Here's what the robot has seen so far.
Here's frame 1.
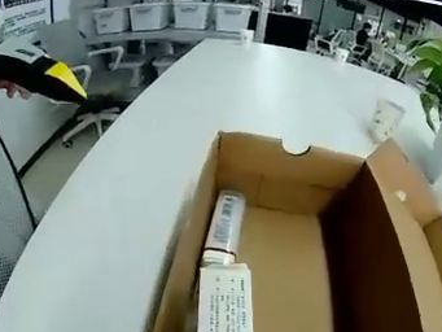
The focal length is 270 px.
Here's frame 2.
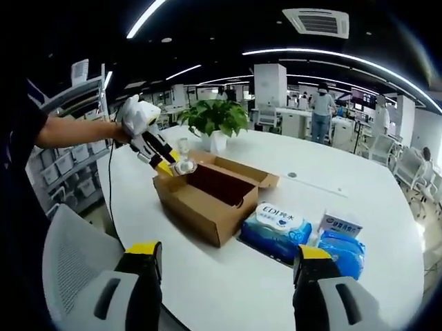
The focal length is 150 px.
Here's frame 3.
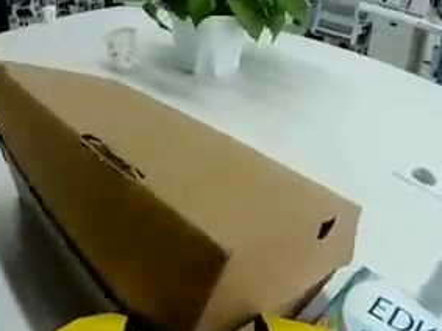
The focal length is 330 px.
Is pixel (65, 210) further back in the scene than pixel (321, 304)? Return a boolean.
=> false
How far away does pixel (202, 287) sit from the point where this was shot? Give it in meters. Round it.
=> 0.08m
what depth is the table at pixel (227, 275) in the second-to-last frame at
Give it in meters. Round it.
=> 0.25m
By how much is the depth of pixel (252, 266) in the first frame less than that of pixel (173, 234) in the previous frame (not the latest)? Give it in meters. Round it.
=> 0.10m
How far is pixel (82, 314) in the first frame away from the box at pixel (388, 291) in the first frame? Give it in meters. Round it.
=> 0.25m
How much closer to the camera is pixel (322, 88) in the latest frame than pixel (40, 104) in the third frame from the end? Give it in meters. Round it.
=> 1.01m
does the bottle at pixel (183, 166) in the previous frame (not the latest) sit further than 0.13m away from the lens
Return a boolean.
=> true
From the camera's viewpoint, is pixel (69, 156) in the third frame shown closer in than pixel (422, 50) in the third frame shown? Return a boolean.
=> true
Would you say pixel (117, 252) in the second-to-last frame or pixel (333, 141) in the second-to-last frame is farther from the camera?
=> pixel (333, 141) in the second-to-last frame
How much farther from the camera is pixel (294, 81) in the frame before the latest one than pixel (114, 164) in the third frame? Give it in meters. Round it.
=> 4.72m
